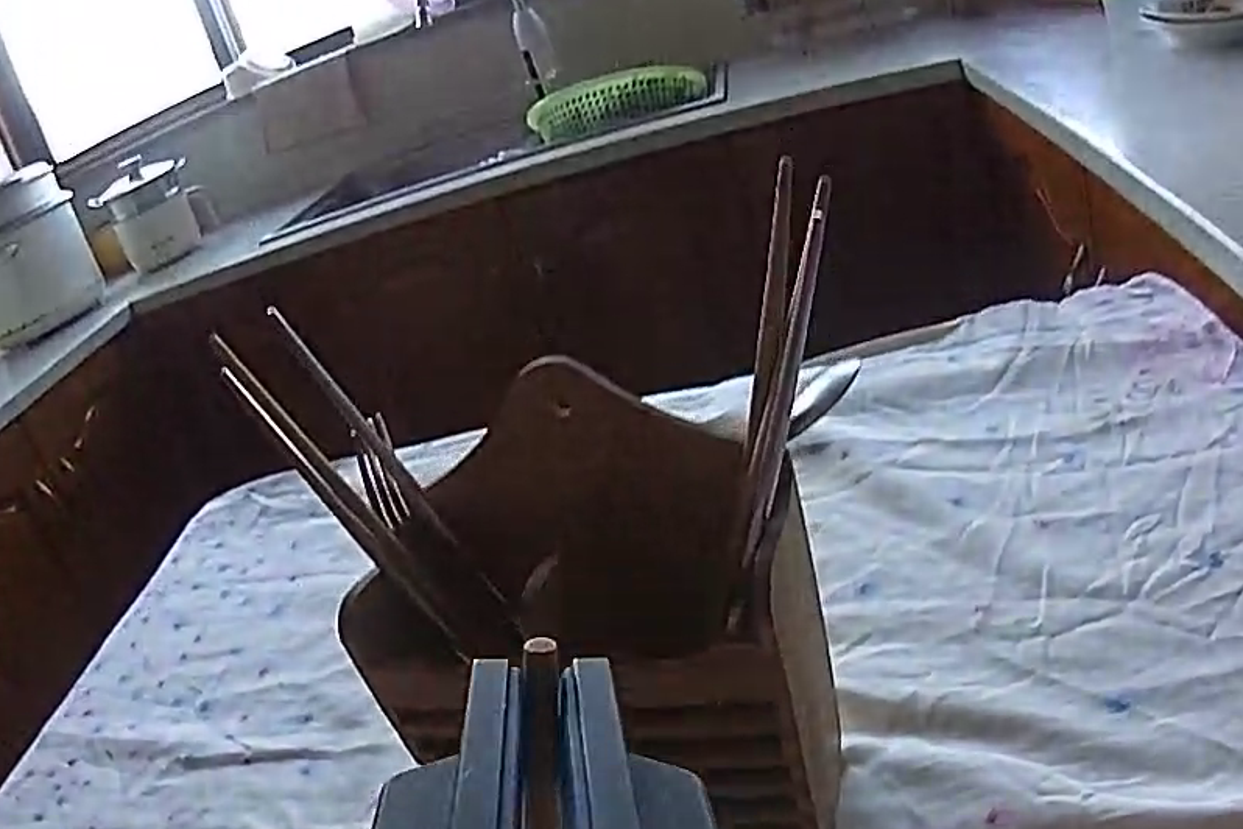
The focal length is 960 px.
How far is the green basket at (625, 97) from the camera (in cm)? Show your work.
Actual size ≈ 28.8 cm
Edges: (529, 127), (703, 71)
Size in pixels = √((703 − 529)² + (127 − 71)²) = 183 px
Distance = focal length × actual size / size in pixels = 960 × 28.8 / 183 = 151.1 cm
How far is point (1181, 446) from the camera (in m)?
0.419
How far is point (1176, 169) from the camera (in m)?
0.592
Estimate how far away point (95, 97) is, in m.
2.184
